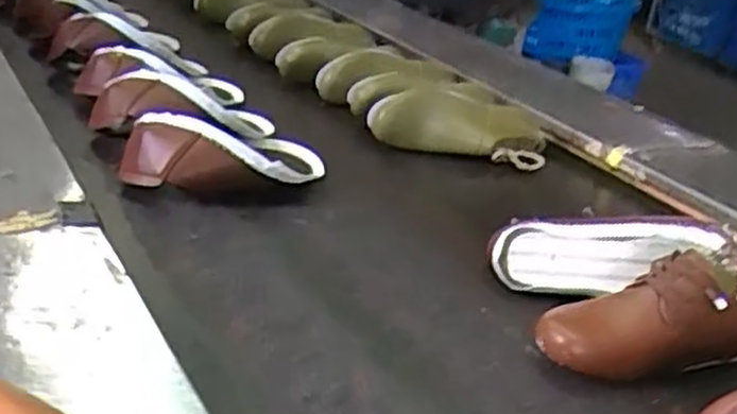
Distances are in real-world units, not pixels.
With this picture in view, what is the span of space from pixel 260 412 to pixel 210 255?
0.223 m

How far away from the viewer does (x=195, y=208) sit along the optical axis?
2.748 feet

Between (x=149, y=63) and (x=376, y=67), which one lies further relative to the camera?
(x=376, y=67)

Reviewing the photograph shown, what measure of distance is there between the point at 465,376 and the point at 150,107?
1.561 ft

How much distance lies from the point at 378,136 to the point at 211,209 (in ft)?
0.838

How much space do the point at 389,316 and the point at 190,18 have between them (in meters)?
1.019

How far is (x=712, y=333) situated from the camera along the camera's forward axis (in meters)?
0.646

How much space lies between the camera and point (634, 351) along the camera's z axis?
63.7 cm

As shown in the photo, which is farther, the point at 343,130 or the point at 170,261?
the point at 343,130

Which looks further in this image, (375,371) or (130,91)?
(130,91)

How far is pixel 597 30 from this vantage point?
229.8cm

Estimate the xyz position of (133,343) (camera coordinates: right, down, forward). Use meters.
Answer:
(-0.167, 0.097, 0.574)

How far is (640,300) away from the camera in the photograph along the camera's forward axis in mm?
651

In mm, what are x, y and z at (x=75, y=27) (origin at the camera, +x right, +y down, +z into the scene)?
(-426, -262, 1177)

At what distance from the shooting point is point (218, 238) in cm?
78.5

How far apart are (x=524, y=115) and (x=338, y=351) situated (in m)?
0.521

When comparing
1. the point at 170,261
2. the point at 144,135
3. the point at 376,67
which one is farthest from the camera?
the point at 376,67

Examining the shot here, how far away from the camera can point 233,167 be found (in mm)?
840

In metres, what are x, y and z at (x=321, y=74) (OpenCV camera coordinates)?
(-0.064, -0.178, 1.092)

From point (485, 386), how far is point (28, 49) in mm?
996

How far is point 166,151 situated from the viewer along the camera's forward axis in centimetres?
84.5

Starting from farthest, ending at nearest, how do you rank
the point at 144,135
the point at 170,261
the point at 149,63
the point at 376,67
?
1. the point at 376,67
2. the point at 149,63
3. the point at 144,135
4. the point at 170,261

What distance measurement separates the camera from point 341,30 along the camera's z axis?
1315 millimetres
